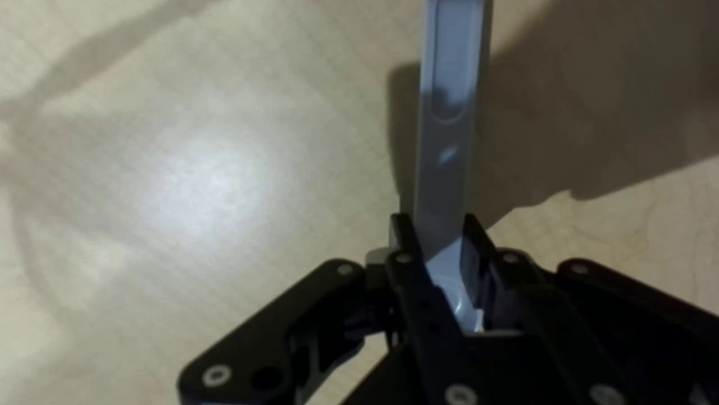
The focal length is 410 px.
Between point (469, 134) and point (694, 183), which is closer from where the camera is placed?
point (469, 134)

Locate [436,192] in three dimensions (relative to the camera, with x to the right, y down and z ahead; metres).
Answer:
(0.028, -0.004, 0.154)

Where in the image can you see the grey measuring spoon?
(446,140)

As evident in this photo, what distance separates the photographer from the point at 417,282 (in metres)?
0.112

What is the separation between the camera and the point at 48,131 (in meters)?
0.164

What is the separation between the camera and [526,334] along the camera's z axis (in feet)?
0.314

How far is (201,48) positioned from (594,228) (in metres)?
0.175

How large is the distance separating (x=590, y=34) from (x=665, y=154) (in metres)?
0.060

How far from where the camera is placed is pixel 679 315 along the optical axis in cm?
10.1

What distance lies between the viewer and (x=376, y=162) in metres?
0.167

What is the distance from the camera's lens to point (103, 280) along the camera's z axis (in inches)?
7.69

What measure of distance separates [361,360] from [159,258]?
0.362 feet

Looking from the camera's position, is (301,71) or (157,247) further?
(157,247)

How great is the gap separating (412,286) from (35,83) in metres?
0.160

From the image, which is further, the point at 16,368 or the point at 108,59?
the point at 16,368

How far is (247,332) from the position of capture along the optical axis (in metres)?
0.094

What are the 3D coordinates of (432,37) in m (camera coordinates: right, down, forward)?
(0.024, -0.056, 0.138)

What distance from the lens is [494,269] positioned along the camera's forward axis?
0.126 metres
